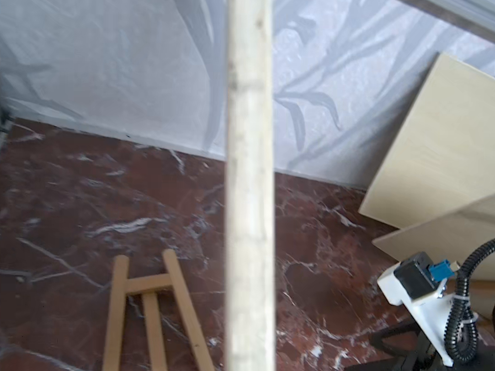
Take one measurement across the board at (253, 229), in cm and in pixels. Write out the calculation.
True size ≈ 1.0 cm
Edge pixels: (225, 229), (274, 229)
Apparent size = 274 - 225 = 49 px
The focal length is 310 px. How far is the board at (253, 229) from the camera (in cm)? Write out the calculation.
Distance from the camera = focal length · true size / apparent size = 310 · 1.0 / 49 = 6.3 cm
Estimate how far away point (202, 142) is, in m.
0.660
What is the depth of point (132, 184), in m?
0.561
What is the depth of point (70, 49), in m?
0.504
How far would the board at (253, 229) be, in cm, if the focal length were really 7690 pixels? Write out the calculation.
Distance from the camera = focal length · true size / apparent size = 7690 · 1.0 / 49 = 156.9 cm
